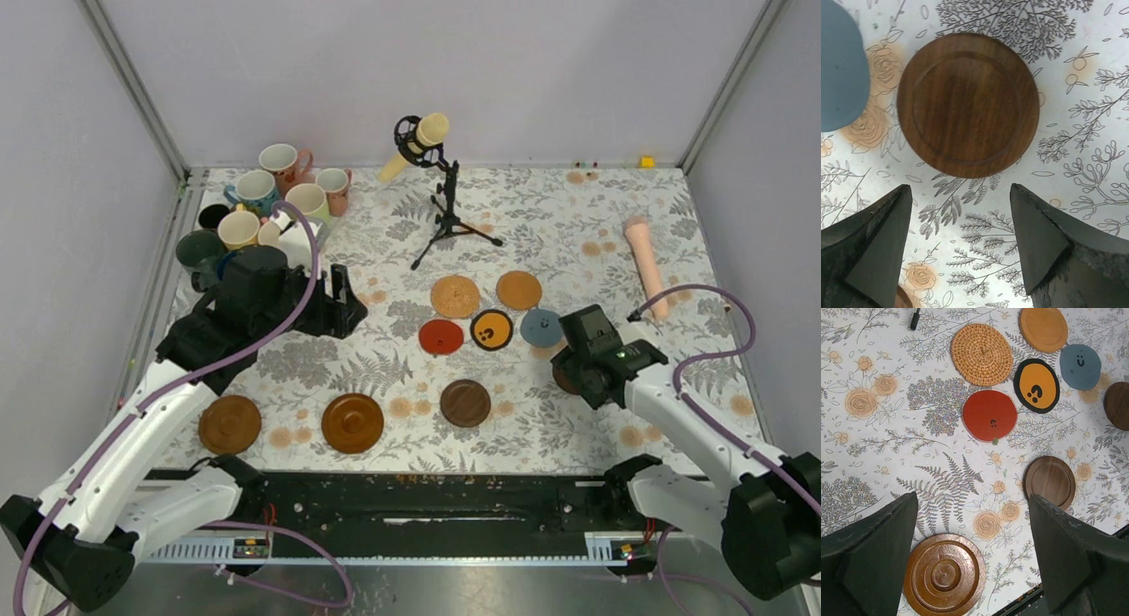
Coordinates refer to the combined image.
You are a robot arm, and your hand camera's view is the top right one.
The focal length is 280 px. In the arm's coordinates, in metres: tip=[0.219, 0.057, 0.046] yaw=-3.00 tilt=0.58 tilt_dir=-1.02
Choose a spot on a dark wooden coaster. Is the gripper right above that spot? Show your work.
Dark wooden coaster: at (968, 104)
Where the gripper would land: (976, 166)
Gap right in the picture ≈ -0.004 m
Gap up in the picture ≈ 0.040 m
Picture right, in the arm's axes = (cos(yaw), sin(yaw)) = (cos(-3.00), sin(-3.00)) = (-0.990, -0.141)
Picture up, in the arm's axes = (-sin(yaw), cos(yaw)) = (0.141, -0.990)
Move = gap right · picture right + gap up · picture up = -0.004 · (-0.990, -0.141) + 0.040 · (0.141, -0.990) = (0.010, -0.039) m
New position = tip + move = (0.219, 0.057) + (0.010, -0.039) = (0.229, 0.018) m
Length of the move = √(0.010² + (-0.039)²) = 0.040 m
Lined up (within 0.02 m)? 0.040 ≥ 0.02, so no
